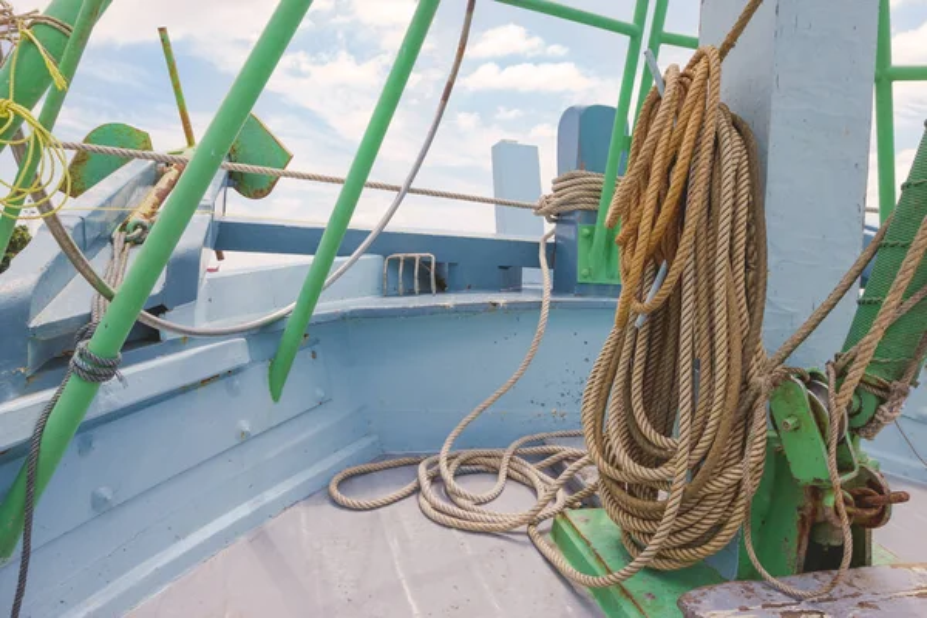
| Euclidean distance point 779,512 to the blue metal panel at 450,249 | 1.8 m. |
| farther from camera (the blue metal panel at 450,249 vs the rope knot at 93,360) | The blue metal panel. |
| point 37,74 distance from lens | 1.4 m. |
| closer one (point 901,363, point 240,467) | Point 901,363. |
